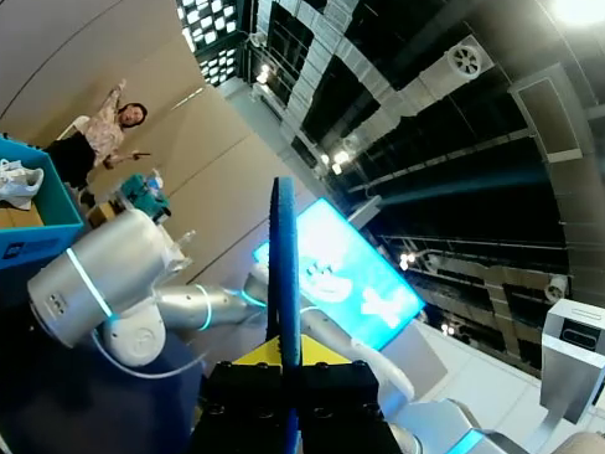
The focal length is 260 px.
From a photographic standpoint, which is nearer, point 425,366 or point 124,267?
point 124,267

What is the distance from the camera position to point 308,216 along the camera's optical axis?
1824 millimetres

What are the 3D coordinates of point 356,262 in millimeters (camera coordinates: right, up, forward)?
(350, -227, 1664)

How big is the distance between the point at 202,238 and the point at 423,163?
4233 millimetres

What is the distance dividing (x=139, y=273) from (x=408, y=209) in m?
6.317

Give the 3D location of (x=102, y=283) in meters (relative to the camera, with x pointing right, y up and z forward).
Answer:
(-0.217, -0.059, 0.219)

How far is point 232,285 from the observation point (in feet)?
6.866

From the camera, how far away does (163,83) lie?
2.047 meters

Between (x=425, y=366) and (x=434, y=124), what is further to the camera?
(x=434, y=124)

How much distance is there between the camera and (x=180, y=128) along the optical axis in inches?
90.13

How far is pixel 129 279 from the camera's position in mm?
245

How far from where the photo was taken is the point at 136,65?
1.680 m

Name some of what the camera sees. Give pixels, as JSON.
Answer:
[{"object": "insole", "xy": [284, 254]}]

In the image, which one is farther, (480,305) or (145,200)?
(480,305)

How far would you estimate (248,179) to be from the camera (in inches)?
89.55

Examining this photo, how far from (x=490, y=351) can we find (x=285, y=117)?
863.8 centimetres

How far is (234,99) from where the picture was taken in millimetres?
7056

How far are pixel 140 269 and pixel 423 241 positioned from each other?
668.7 centimetres
